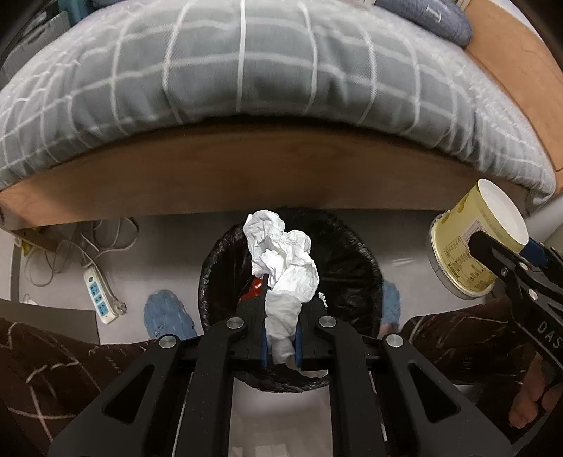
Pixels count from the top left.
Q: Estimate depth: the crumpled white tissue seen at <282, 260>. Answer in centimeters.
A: 10.4 cm
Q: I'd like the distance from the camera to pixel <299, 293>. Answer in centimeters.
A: 9.2 cm
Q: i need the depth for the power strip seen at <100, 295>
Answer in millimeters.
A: 435 mm
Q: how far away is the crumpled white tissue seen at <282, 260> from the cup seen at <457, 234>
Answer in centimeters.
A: 13.1 cm
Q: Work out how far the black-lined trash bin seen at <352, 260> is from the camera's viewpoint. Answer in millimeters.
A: 354 mm
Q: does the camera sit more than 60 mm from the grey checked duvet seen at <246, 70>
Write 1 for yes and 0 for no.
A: 1
